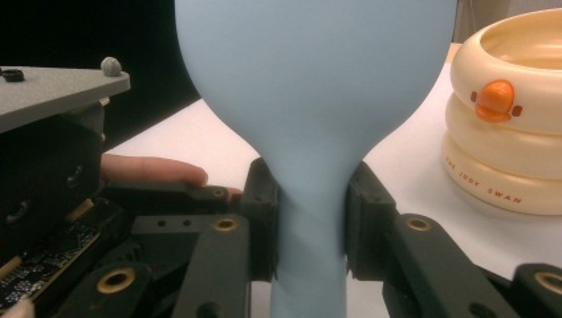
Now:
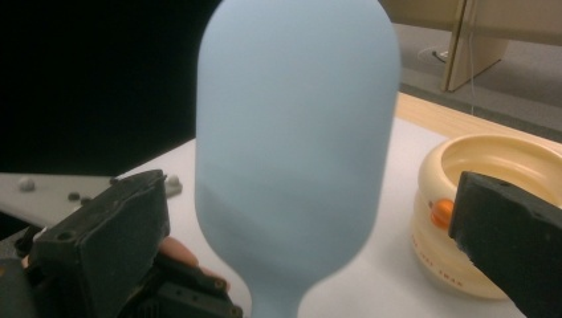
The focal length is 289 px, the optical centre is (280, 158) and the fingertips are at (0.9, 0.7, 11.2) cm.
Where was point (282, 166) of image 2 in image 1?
out of view
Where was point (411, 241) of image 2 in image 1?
[446, 165]
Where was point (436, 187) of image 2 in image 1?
[479, 72]
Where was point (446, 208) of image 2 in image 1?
[498, 91]
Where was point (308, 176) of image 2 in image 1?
out of view
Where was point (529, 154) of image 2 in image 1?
out of view
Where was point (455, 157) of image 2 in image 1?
[496, 52]
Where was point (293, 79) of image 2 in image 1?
out of view
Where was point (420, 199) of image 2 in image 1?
[456, 100]
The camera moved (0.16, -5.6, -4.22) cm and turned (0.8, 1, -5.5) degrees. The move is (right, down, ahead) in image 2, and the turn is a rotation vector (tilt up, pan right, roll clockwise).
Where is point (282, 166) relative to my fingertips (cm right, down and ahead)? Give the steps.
In image 1: out of view, so can't triangulate
Estimated depth ≈ 10.3 cm
Right of the camera = (x − centre x) × depth / focal length = (282 − 280) × 10.3 / 289 = 0.1 cm
Down from the camera = (y − centre y) × depth / focal length = (166 − 158) × 10.3 / 289 = 0.3 cm
Offset = (right, down, depth) − fingertips = (0.1, 0.3, 10.3) − (0.9, 0.7, 11.2) = (-0.8, -0.4, -0.9) cm
Between the fingers? yes
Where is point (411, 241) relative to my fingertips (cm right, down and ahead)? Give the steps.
In image 1: (446, 165)
Lens distortion: small
Corrected for the turn = (446, 165) rotated by (-0.8, -1, 5.5) degrees = (438, 184)
Parallax in y = 184 − 241 = -57 px
Pixels from centre = 184 − 158 = 26 px
Depth = (focal length × move down − pixels from centre × move ahead) / parallax = (289 × (-5.6) − 26 × (-4.22)) / (-57) = (-1618.4 − (-109.72)) / (-57) = -1508.68 / (-57) = 26.5 cm
Right of the camera = (x − centre x) × depth / focal length = (411 − 280) × 26.5 / 289 = 12.0 cm
Down from the camera = (y − centre y) × depth / focal length = (241 − 158) × 26.5 / 289 = 7.6 cm
Offset = (right, down, depth) − fingertips = (12.0, 7.6, 26.5) − (0.9, 0.7, 11.2) = (11.1, 6.9, 15.3) cm
Between the fingers? no
